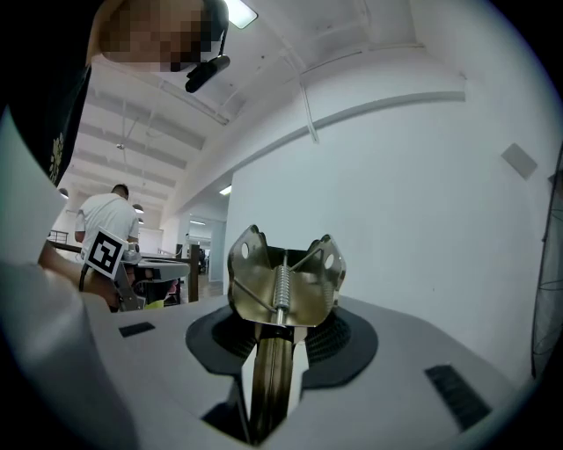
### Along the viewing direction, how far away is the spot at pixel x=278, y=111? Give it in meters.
Close to 1.145 m.

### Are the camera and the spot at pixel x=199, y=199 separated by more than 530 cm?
no

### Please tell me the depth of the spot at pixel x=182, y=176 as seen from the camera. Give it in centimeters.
About 367.0 cm.

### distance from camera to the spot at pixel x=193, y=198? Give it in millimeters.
Looks like 2292 mm.

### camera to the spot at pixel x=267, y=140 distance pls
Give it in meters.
Roughly 1.119 m.

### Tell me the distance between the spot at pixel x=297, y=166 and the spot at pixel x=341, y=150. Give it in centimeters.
My estimate is 32.5 cm.

